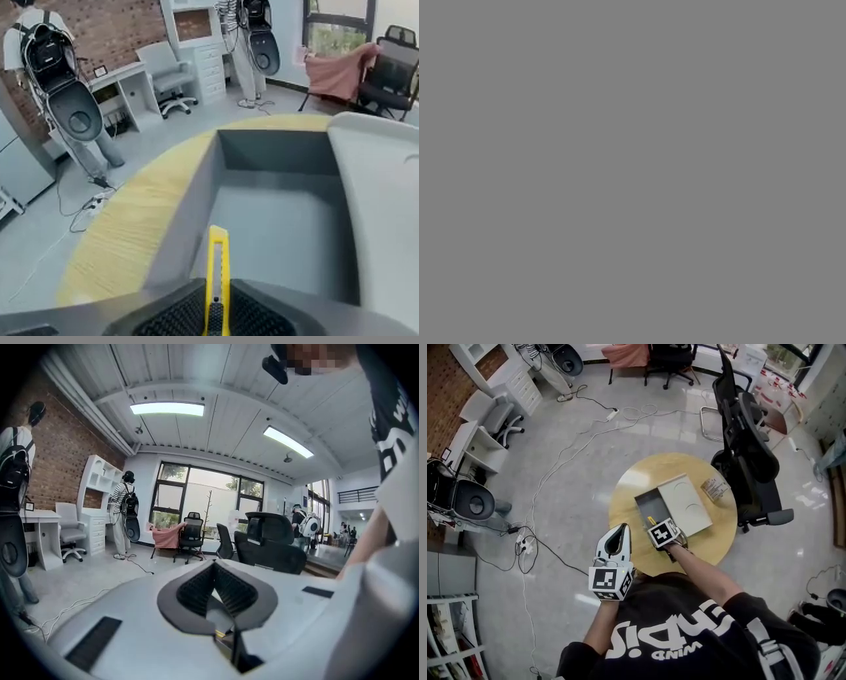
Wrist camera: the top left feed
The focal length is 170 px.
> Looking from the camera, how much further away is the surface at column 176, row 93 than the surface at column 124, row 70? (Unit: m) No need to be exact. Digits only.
0.9
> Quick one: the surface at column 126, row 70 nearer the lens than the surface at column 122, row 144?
yes
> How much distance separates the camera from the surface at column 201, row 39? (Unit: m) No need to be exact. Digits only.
2.4
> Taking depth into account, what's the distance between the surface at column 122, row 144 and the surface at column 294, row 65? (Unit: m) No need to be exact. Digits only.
2.7
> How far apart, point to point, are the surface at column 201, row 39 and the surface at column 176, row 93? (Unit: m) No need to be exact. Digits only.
0.9
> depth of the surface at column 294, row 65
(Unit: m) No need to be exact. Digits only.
2.4
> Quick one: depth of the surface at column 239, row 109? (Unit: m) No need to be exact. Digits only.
2.2
